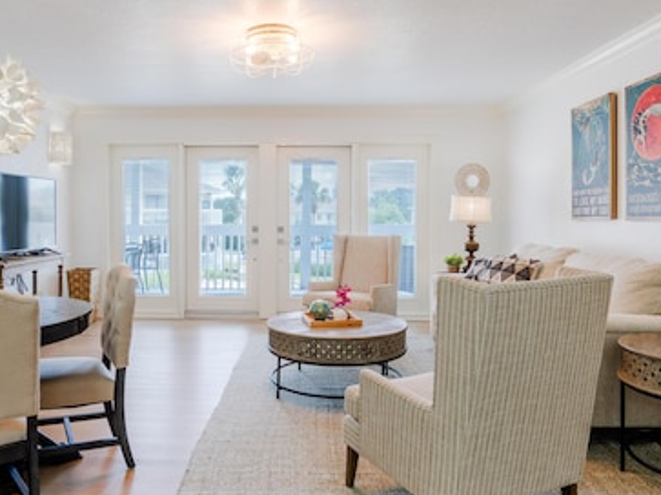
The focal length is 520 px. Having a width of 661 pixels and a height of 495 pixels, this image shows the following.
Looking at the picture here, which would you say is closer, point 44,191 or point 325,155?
point 44,191

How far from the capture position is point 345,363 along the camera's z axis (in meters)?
3.06

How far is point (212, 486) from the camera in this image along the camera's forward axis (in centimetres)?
229

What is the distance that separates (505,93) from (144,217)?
4.05 meters

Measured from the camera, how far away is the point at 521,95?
5.20 m

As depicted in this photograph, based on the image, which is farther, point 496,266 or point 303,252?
point 303,252

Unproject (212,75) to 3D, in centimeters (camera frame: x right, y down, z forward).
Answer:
(-101, -146, 421)

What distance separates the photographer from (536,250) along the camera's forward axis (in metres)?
4.40

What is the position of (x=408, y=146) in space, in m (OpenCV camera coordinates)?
(0.84, -1.13, 5.77)

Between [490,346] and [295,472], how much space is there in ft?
4.12

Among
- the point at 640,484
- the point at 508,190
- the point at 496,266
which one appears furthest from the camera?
the point at 508,190

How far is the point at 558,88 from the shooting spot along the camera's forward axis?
4555 mm

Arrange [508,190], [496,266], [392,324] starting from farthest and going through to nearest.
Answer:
[508,190] > [496,266] > [392,324]

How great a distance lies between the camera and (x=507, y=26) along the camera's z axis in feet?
10.7

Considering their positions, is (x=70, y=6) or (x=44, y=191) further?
(x=44, y=191)

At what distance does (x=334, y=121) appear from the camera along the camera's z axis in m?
5.70

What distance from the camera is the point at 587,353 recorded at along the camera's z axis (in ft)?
6.25

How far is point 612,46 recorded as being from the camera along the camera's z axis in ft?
12.1

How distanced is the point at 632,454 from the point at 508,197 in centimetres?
344

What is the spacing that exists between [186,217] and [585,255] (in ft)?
13.1

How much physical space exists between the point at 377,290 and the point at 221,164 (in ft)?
8.23

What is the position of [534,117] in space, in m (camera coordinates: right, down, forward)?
(1.91, -1.25, 5.04)

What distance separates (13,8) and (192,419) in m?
2.57
